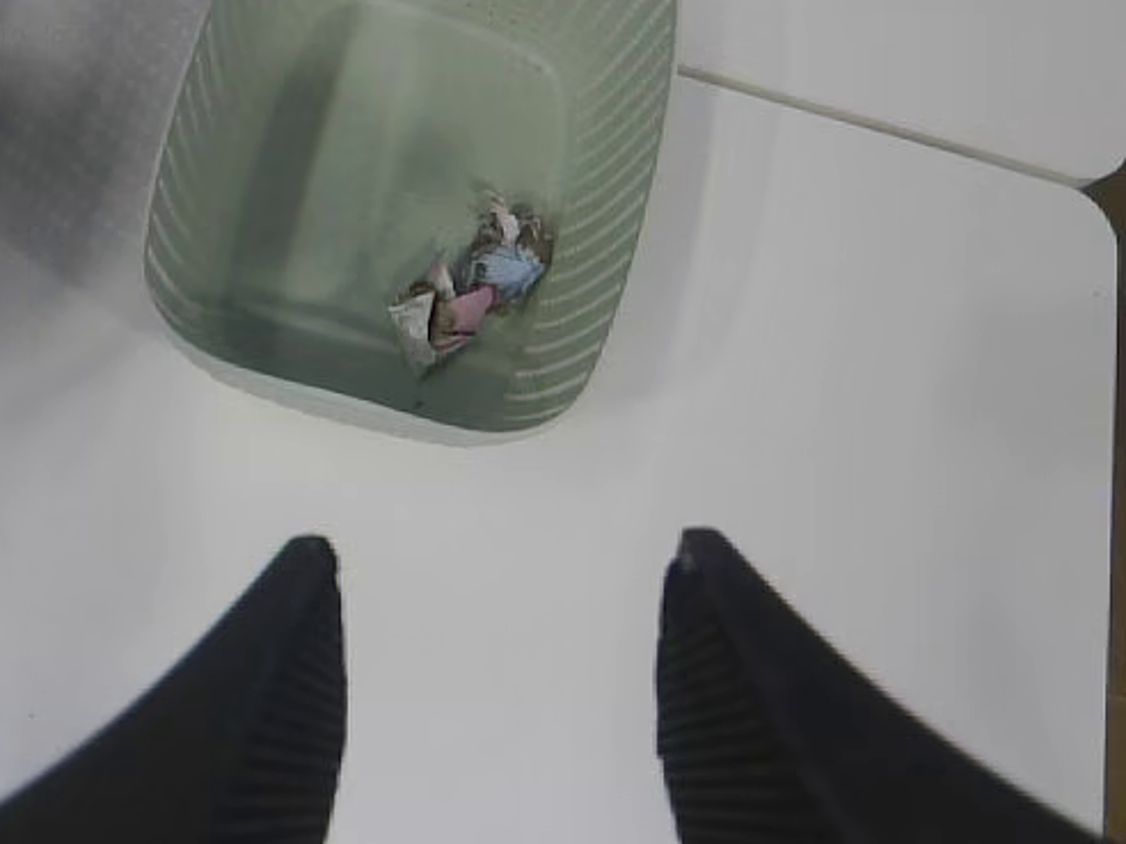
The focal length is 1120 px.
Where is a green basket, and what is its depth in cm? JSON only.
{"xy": [262, 101], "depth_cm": 44.7}
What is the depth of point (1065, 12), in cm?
55.2
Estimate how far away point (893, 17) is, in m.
0.53
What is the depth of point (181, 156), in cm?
36.6
